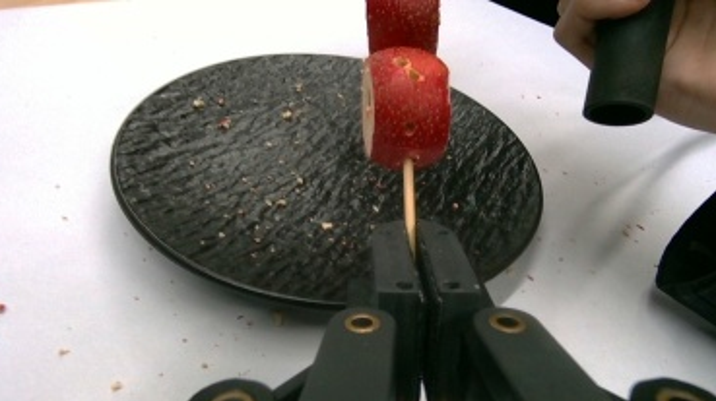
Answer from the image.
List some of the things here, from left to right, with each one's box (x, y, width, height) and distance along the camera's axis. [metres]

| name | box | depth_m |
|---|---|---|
| black slate plate | [111, 54, 432, 256] | 0.207 |
| red apple piece | [363, 46, 89, 124] | 0.113 |

